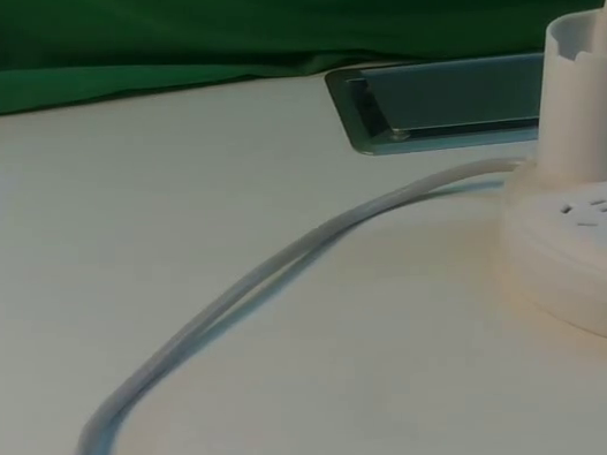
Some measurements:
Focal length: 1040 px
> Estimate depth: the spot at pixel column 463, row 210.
Roughly 46.7 centimetres.
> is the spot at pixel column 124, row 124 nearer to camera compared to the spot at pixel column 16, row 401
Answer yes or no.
No.
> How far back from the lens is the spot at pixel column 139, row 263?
Roughly 43.6 centimetres.
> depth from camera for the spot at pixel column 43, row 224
Roughly 46.6 centimetres.
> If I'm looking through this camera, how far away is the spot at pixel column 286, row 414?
Roughly 34.9 centimetres.
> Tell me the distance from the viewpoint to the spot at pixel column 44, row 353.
Roughly 38.1 centimetres.
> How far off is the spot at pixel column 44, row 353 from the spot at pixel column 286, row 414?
Roughly 9.8 centimetres.
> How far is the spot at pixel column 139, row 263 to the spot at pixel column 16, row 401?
Roughly 9.6 centimetres.
